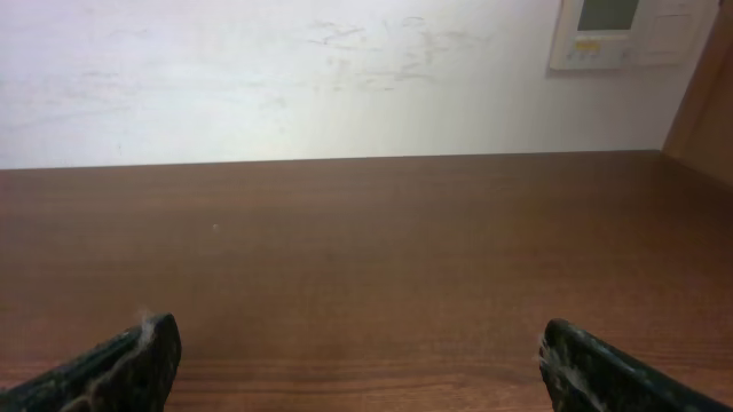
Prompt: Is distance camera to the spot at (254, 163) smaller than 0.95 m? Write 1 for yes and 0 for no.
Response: 1

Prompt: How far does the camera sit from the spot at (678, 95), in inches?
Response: 24.1

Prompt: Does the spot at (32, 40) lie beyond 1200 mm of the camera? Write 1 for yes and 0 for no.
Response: 0

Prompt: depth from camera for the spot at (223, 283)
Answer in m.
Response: 0.364

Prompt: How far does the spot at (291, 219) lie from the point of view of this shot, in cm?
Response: 46.5

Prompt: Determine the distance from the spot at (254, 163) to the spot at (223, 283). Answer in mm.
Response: 293

